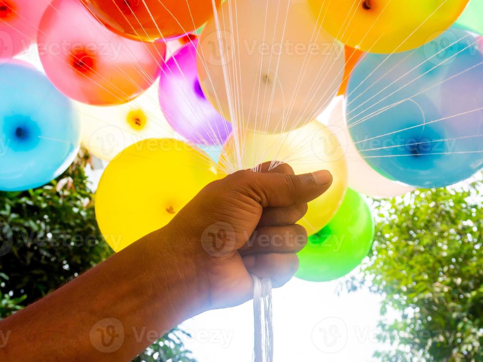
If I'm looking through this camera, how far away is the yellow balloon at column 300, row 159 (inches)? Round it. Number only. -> 44
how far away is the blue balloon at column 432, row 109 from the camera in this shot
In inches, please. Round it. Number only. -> 42
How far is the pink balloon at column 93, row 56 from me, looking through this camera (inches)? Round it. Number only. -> 46
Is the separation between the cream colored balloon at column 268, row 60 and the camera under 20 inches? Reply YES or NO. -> NO
